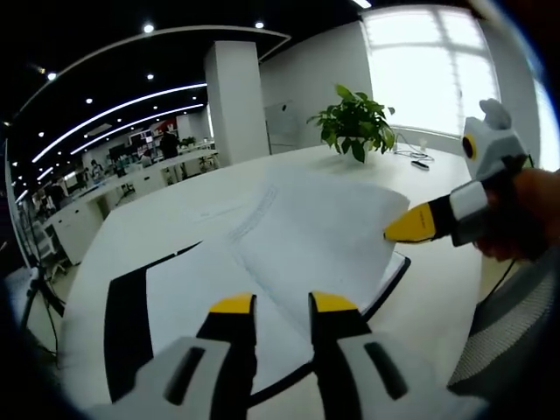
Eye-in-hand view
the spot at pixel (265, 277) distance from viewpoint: 24.6 centimetres
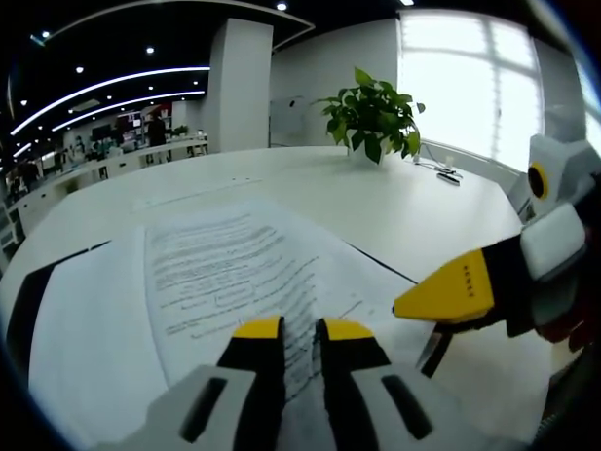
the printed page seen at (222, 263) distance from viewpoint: 16.6 centimetres
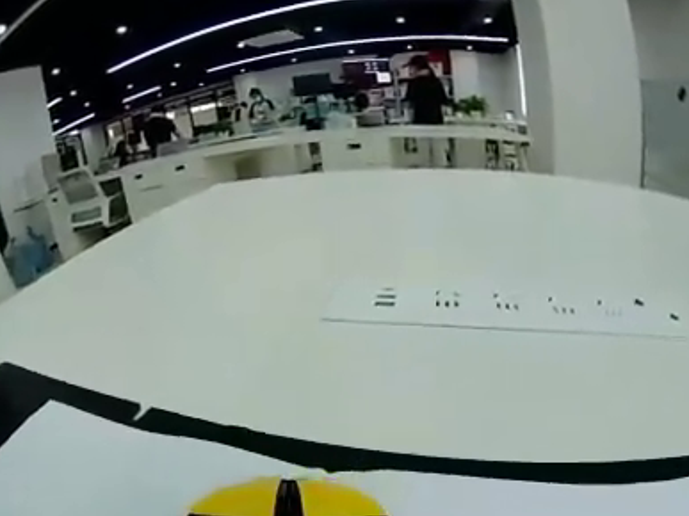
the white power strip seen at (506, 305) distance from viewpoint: 23.6 centimetres
